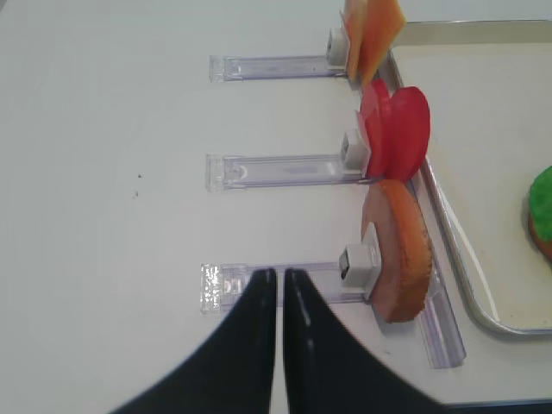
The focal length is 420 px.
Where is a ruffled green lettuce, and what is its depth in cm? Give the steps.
Location: (537, 191)
Opposite edges: (540, 174), (540, 237)
Size in the image = 237 - 174 = 63 px
Real size ≈ 5.0 cm
Distance from the camera = focal length × real size / size in the image = 420 × 5.0 / 63 = 33.3 cm
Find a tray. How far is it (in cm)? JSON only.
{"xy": [489, 68], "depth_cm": 45.4}
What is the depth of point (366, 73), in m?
0.42
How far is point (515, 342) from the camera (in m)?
0.28
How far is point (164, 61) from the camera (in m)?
0.48
